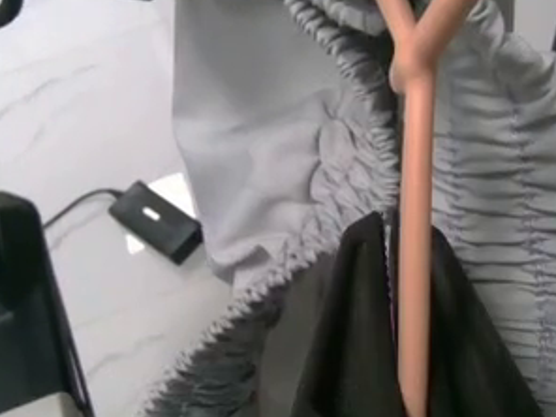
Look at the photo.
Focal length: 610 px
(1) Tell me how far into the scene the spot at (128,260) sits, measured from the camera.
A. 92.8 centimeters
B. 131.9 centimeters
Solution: B.
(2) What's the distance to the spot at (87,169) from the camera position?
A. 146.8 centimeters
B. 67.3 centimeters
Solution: A.
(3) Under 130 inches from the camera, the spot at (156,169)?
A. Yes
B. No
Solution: A.
